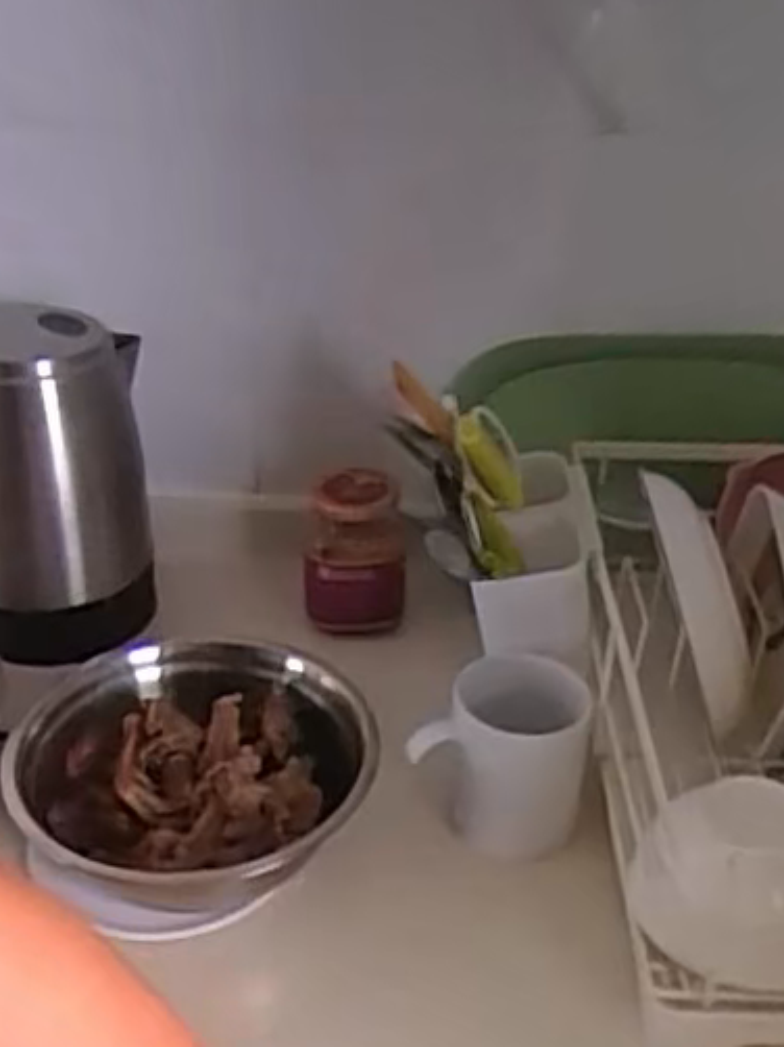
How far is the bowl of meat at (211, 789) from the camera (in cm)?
75.6
